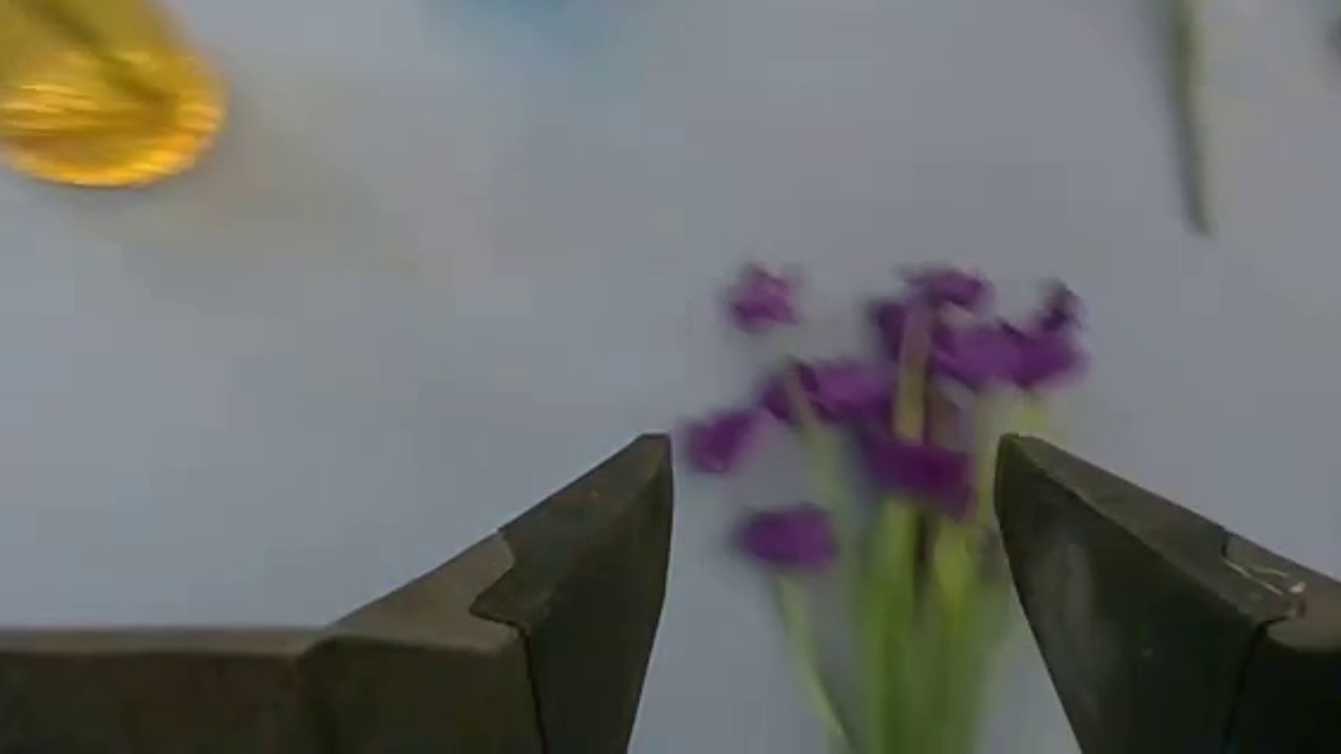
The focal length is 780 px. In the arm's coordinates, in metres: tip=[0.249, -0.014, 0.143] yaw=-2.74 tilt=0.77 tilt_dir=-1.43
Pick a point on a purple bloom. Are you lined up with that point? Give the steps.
Purple bloom: at (917, 382)
Where the gripper would land if lowered straight down: (687, 564)
Error right in the picture ≈ 0.073 m
Error up in the picture ≈ 0.058 m
Picture right, in the arm's axes = (cos(yaw), sin(yaw)) = (cos(-2.74), sin(-2.74)) = (-0.920, -0.391)
Picture up, in the arm's axes = (-sin(yaw), cos(yaw)) = (0.391, -0.920)
Move = error right * picture right + error up * picture up = 0.073 * (-0.920, -0.391) + 0.058 * (0.391, -0.920) = (-0.044, -0.082) m
New position = tip + move = (0.249, -0.014) + (-0.044, -0.082) = (0.205, -0.096) m
Distance to move = sqrt((-0.044)^2 + (-0.082)^2) = 0.093 m
Lined up (within 0.02 m)? 0.093 >= 0.02, so no
